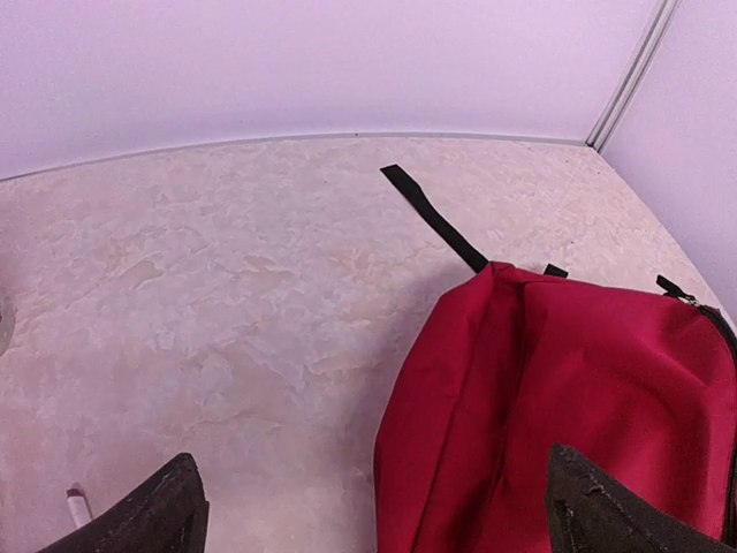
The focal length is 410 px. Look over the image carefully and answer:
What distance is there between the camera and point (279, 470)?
0.256 m

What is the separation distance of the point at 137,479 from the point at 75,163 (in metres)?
0.425

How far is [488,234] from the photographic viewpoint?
456 millimetres

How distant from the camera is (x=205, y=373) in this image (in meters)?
0.289

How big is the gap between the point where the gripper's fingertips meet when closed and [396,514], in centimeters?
13.5

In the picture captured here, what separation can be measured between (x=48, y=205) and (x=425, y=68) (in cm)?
51.4

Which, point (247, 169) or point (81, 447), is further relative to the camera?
point (247, 169)

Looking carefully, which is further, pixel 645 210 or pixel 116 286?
pixel 645 210

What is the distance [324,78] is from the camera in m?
0.483

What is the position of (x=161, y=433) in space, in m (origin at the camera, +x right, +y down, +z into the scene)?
(-0.150, 0.113, 0.252)

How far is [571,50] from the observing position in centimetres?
54.7

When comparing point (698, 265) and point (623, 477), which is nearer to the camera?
point (623, 477)

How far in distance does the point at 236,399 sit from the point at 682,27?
89.2 cm

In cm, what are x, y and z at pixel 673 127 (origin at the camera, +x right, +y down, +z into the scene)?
(56.6, -27.9, 57.5)

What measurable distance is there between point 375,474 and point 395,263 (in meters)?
0.219

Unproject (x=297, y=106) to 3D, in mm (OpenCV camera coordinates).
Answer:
(-95, -226, 503)

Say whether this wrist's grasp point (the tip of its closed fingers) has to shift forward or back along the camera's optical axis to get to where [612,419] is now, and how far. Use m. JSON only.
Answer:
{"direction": "forward", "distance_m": 0.088}

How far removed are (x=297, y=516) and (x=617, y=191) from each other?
686 mm

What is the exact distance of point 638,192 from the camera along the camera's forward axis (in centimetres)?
68.5

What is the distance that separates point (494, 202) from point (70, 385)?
0.501 meters

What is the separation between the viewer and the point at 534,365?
0.778 ft

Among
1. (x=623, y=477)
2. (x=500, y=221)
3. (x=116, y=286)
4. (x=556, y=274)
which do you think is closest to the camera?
(x=623, y=477)

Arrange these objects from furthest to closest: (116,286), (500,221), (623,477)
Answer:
1. (500,221)
2. (116,286)
3. (623,477)

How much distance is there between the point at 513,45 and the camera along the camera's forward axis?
518mm

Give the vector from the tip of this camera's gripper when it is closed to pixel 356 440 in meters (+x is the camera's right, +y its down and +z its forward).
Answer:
(-0.011, 0.068, 0.187)

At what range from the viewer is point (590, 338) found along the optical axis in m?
0.219

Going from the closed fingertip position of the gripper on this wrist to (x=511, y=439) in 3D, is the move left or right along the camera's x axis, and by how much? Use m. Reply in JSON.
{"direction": "right", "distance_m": 0.084}
